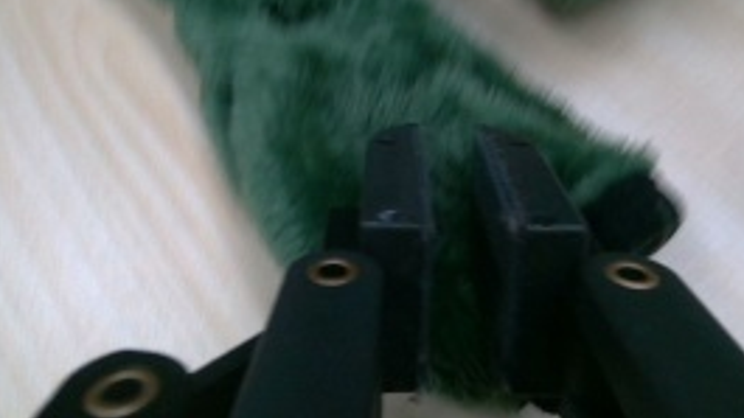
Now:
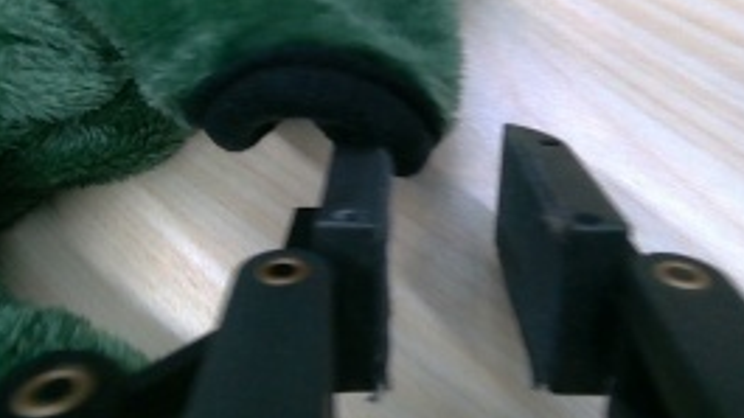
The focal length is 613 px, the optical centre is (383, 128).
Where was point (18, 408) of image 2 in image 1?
on the gripper
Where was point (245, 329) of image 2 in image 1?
on the gripper
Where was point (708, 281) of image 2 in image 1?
on the gripper
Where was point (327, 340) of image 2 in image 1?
on the gripper
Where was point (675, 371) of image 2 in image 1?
on the gripper
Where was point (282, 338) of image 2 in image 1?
on the gripper
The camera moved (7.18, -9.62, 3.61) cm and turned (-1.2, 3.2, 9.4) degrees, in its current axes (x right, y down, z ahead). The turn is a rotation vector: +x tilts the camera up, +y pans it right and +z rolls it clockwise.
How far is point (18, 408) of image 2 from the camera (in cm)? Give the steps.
In image 1: it moves with the camera, so can't triangulate
Depth by eye ≈ 5.3 cm
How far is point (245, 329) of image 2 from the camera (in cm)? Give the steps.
In image 1: it moves with the camera, so can't triangulate
Depth by eye ≈ 5.9 cm
